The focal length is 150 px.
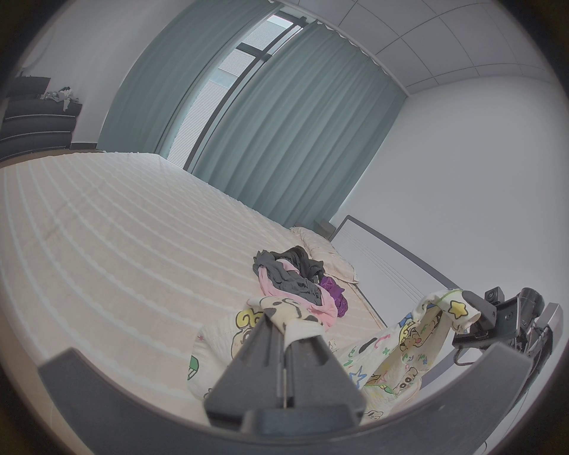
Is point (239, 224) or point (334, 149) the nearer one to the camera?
point (239, 224)

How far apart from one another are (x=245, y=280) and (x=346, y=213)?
1.493 metres

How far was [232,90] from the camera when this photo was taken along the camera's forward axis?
4.272 feet

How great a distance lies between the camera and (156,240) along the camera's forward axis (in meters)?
0.394

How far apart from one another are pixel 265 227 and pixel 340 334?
84.0 centimetres

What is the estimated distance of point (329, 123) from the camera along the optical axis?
149.0 cm

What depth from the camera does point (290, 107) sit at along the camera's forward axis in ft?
4.518

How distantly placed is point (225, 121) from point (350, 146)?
1442mm

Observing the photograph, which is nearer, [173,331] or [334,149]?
[173,331]

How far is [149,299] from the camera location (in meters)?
0.242

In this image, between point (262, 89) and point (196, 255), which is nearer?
point (196, 255)

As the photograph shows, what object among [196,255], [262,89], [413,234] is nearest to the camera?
[196,255]

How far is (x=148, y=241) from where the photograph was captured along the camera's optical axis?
368mm

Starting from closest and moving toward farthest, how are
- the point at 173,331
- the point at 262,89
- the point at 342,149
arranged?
the point at 173,331 < the point at 262,89 < the point at 342,149

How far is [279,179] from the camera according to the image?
1639 millimetres

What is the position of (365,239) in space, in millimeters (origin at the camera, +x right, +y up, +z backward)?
(701, -102, -1229)

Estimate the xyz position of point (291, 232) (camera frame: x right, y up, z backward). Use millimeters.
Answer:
(70, -48, -1453)

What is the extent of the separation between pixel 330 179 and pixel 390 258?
116.1 centimetres

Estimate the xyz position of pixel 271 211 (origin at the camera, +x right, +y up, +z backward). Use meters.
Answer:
(-0.150, 0.184, -1.749)

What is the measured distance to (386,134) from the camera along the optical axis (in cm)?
158.9

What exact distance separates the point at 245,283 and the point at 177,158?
1.764 m

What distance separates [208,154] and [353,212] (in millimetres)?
1687

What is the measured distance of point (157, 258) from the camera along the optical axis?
34.7 cm
